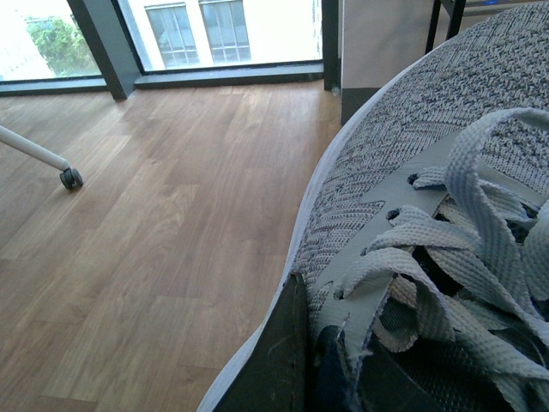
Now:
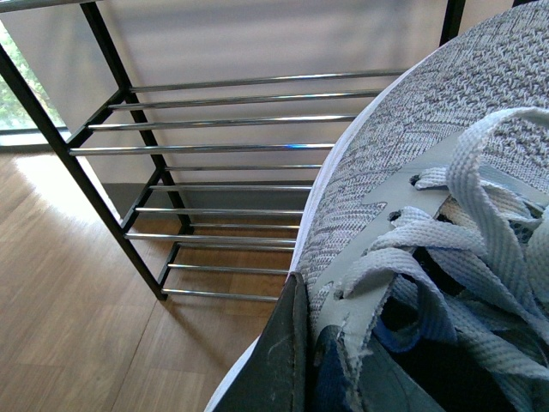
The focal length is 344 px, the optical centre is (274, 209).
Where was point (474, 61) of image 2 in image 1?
moved
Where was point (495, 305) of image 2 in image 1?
on the gripper
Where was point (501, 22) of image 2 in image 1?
moved
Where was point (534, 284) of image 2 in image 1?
on the gripper
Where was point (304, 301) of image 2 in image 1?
on the gripper
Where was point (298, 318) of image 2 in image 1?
on the gripper
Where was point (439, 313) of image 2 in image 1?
on the gripper
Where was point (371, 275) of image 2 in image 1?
on the gripper
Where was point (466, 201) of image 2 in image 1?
on the gripper
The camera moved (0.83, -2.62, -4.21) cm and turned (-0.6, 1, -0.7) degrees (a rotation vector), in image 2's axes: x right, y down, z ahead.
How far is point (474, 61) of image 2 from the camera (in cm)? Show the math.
Same point in image 1: it moved, so can't triangulate
Depth by eye ≈ 11.8 cm
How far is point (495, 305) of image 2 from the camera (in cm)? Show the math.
Same point in image 1: it moves with the camera, so can't triangulate
Depth by eye ≈ 7.8 cm
